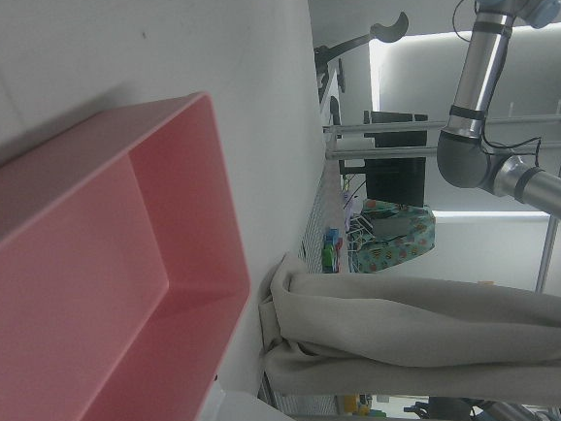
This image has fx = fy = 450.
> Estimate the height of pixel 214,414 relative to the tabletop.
Its height is 2.0 centimetres.
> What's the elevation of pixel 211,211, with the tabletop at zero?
Its height is 7.6 centimetres.
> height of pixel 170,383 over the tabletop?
It's 6.4 centimetres up.
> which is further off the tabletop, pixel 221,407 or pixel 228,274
Pixel 228,274 is higher.
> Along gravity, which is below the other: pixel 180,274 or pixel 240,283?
It's pixel 180,274.
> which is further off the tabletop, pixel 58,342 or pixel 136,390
Pixel 136,390 is higher.
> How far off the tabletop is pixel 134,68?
Its height is 0.0 centimetres.
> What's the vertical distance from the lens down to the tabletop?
The camera is at 27.3 centimetres.
